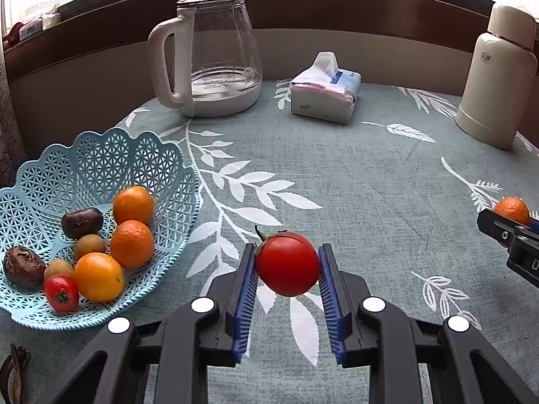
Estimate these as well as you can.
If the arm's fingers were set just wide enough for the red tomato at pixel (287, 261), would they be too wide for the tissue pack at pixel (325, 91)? no
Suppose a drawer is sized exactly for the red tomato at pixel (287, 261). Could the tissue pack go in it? no
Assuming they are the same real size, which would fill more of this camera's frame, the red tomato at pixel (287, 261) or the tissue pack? the red tomato
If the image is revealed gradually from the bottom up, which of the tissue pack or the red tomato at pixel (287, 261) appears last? the tissue pack
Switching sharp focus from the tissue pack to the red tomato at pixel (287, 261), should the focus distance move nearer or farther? nearer
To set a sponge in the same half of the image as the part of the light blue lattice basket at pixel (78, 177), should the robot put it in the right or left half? left
